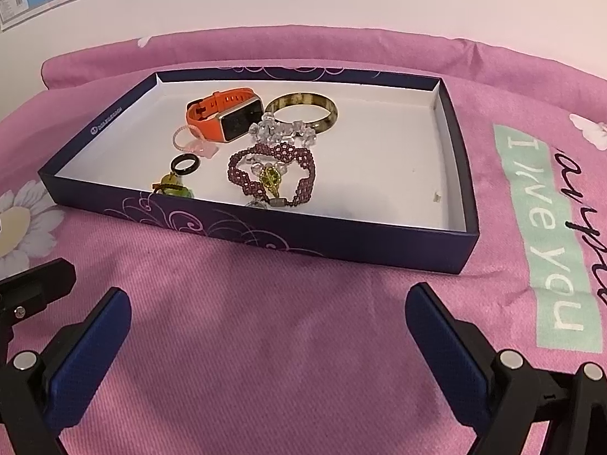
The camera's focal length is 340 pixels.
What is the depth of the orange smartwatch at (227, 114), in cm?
27.1
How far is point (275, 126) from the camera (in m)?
0.239
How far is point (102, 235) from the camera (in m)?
0.206
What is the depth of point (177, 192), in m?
0.218
